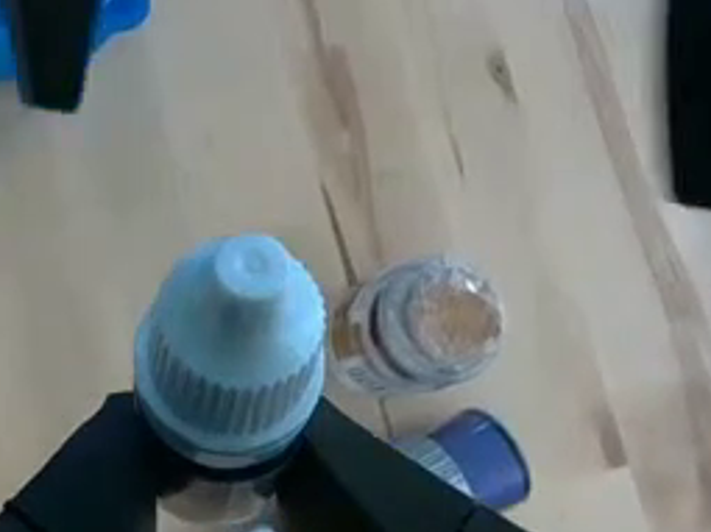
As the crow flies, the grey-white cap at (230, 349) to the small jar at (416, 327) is 8.0 inches.
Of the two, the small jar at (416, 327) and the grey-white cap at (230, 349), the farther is the small jar.
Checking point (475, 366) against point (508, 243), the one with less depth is point (475, 366).
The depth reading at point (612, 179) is 15.1 inches.
